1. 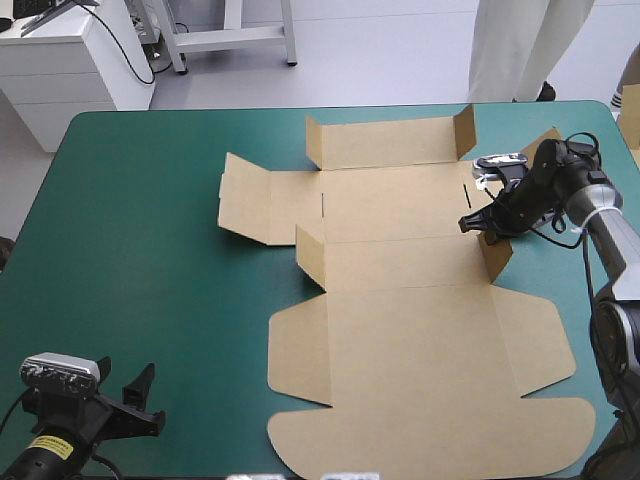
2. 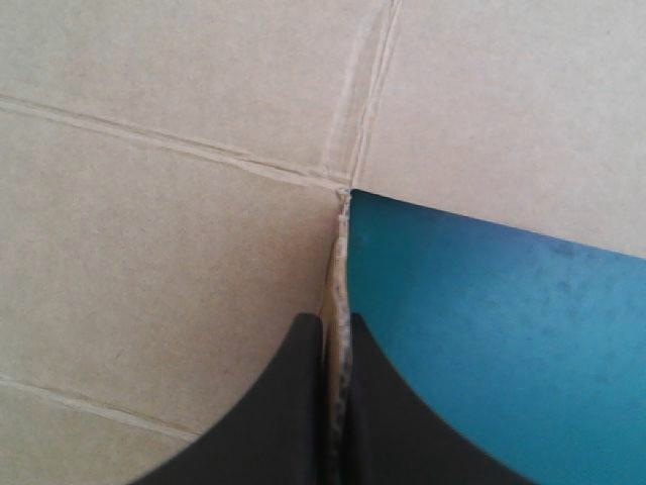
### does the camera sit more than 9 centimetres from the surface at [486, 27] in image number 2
yes

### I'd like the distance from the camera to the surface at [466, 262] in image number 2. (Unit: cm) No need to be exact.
17 centimetres

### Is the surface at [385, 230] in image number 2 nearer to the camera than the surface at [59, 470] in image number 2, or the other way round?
the surface at [385, 230] in image number 2

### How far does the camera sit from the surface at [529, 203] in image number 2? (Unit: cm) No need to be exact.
17 centimetres

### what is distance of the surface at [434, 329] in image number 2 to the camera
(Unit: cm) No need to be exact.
18 centimetres

